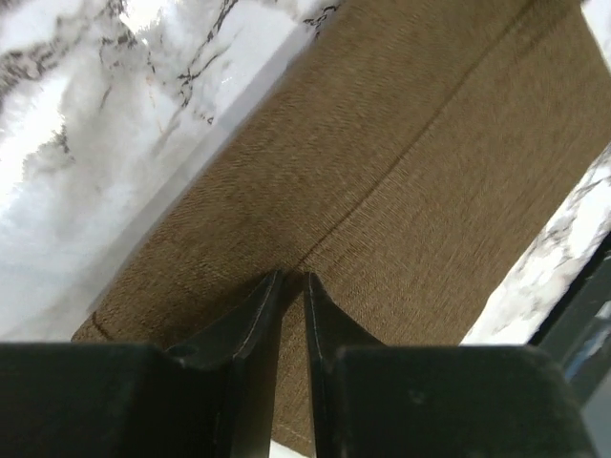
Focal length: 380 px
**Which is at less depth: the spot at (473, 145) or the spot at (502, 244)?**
The spot at (473, 145) is nearer.

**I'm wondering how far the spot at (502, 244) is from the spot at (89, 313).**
About 7.5 inches, straight-line.

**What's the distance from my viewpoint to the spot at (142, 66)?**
4.4 inches, roughly.

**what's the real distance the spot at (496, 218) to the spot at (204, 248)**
I get 5.7 inches.

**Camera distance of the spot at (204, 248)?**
Depth: 5.2 inches.

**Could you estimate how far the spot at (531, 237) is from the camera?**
Estimated at 8.1 inches.

